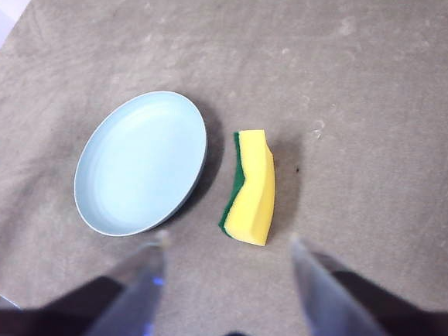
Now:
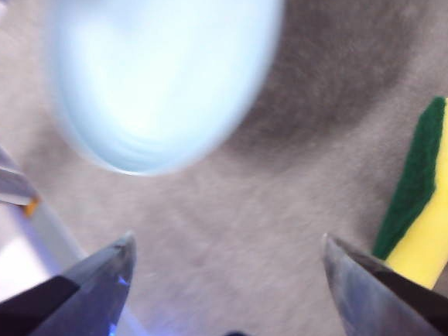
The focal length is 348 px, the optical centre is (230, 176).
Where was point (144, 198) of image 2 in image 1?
[85, 254]
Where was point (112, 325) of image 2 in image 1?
on the gripper
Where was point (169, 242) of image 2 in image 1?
hidden
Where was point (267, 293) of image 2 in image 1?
[184, 288]
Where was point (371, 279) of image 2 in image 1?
on the gripper
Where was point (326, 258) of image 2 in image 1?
on the gripper
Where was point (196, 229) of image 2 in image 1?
hidden
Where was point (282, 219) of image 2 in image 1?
[186, 235]
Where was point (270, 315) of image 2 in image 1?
[188, 303]
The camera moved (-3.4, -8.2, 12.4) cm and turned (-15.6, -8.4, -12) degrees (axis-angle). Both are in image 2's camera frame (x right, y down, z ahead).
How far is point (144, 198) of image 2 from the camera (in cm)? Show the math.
Same point in image 1: (85, 254)
Lens distortion: small
With the camera's turn undone = (85, 254) rotated by (15.6, 8.4, 12) degrees = (141, 132)
Disparity in y = 132 - 198 = -66 px
Pixels from centre = 132 - 176 = -44 px
Depth = (focal length * move down - pixels from centre * move ahead) / disparity = (348 * (-8.2) - (-44) * 12.4) / (-66) = (-2853.6 - (-545.6)) / (-66) = -2308 / (-66) = 35.0 cm
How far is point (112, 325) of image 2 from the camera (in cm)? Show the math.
Same point in image 1: it moves with the camera, so can't triangulate
Estimated depth ≈ 11.0 cm
